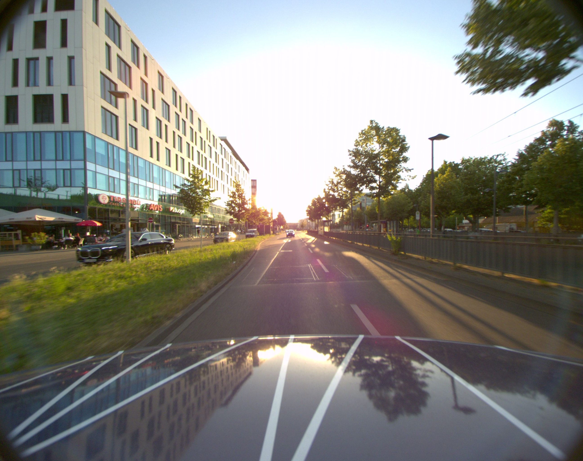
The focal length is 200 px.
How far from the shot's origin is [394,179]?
37.8 ft

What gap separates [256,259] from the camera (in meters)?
11.6

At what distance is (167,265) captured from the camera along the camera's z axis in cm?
822

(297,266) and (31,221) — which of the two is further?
(31,221)

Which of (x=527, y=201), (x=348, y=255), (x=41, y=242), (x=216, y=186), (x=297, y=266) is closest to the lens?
(x=297, y=266)

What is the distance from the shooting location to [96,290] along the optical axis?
5190 mm

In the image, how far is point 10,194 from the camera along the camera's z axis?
19.0 metres

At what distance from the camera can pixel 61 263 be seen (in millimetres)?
10770

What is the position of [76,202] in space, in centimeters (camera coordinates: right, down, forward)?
(-2006, -277, 1901)

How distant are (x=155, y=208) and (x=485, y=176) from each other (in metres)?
50.1

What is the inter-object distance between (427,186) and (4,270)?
57.5 m

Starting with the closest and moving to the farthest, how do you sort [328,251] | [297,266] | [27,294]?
1. [27,294]
2. [297,266]
3. [328,251]

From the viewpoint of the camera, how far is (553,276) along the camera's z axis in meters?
3.85

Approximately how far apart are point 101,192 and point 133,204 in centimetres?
379

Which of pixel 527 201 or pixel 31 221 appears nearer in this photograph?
pixel 31 221

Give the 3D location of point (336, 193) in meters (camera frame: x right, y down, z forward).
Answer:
(4.97, -4.45, 23.34)

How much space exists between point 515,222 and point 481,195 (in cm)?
3140

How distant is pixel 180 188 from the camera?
39.6 ft

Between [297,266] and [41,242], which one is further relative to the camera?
[41,242]

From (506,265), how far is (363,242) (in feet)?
32.2

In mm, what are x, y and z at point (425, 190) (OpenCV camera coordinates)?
(28132, -8871, 43193)

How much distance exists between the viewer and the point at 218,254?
11.7m

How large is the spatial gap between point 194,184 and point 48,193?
702 inches
